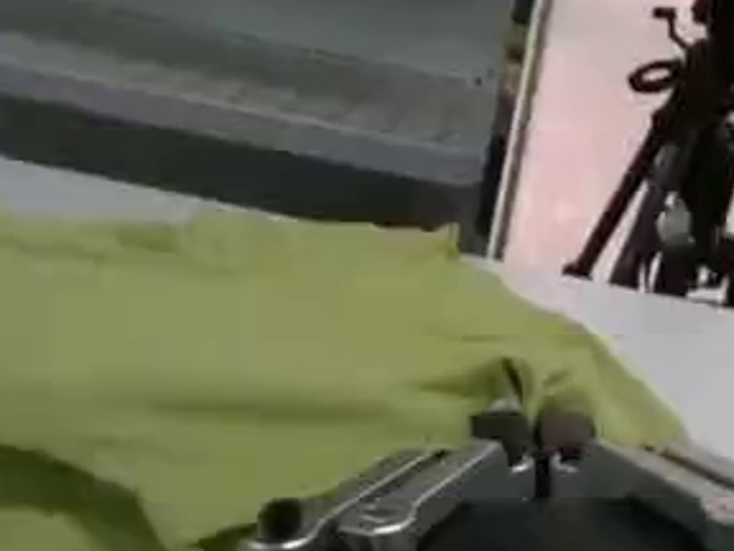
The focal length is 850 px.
> Roughly how much farther back than the spot at (31,452) is the spot at (424,77)? Round it.
95cm
> Which of the spot at (1,98) or the spot at (194,389) is the shorter distance from the camera?
The spot at (194,389)
> Depth order question: does the spot at (523,21) come after the spot at (493,36) going away from the camera?
No
> How far from the camera would you say the spot at (21,434) is? Round it.
28cm
> distance from the spot at (194,389) to the spot at (21,434)? Round it.
6cm
> Can you estimate how far the spot at (424,77) is from the spot at (1,98)? Round it.
65cm
> Measure the spot at (31,452) to the spot at (523,21), straight line. Round it.
60cm
